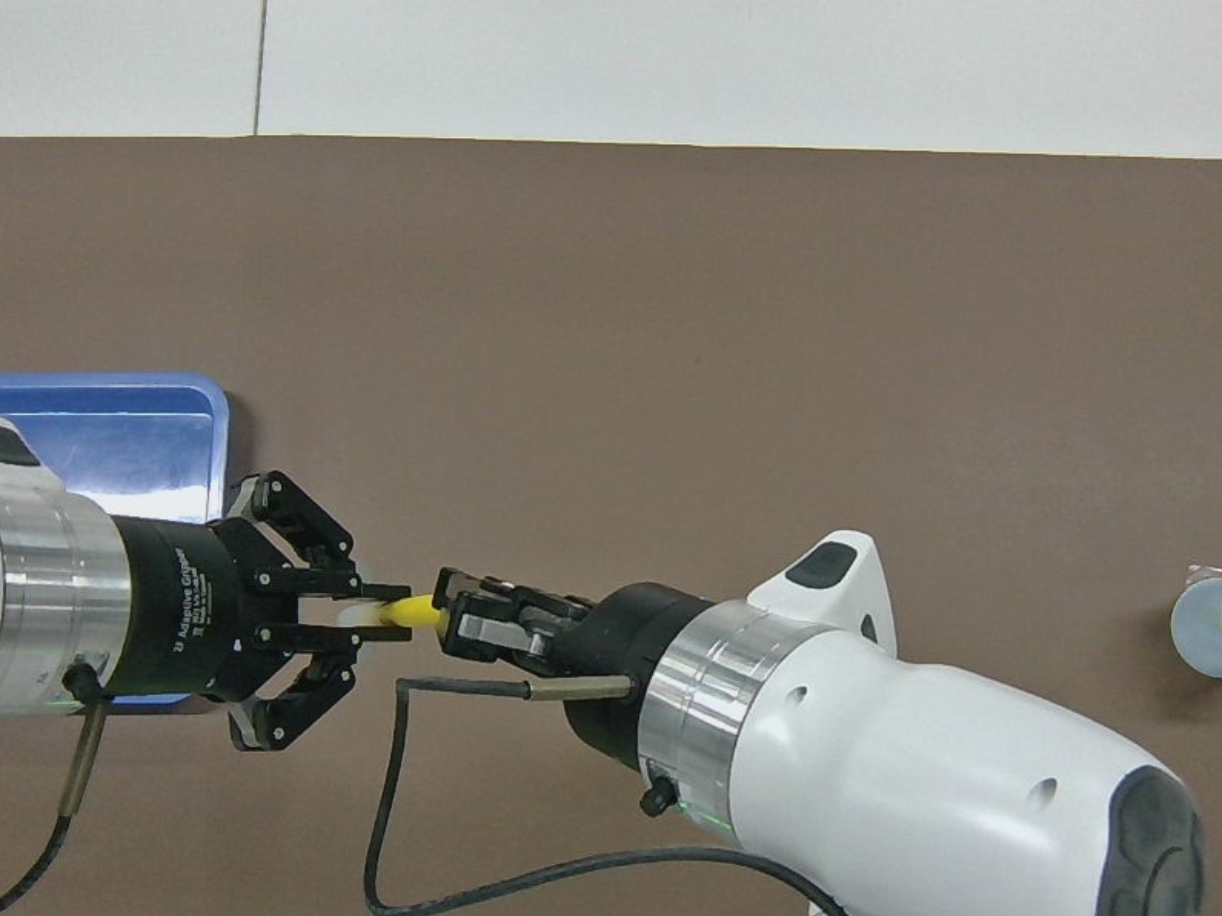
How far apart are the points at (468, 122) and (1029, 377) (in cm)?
54.1
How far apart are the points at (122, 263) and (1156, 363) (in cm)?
90.0
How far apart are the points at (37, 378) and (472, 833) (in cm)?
51.9
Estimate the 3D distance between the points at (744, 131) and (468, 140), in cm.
24.5
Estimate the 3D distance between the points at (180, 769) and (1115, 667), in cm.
76.7
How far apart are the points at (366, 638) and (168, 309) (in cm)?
51.7
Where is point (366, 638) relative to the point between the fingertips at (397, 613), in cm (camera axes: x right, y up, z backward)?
-0.6, -1.1, 3.6
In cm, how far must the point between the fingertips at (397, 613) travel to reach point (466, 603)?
16.8
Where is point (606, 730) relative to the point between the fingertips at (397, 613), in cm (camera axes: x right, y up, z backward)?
13.1, -3.6, 17.3
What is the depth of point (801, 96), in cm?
94.3
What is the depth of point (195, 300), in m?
0.901
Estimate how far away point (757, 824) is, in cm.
35.4
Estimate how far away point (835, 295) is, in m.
0.923
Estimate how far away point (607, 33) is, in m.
0.949
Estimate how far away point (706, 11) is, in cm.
95.6
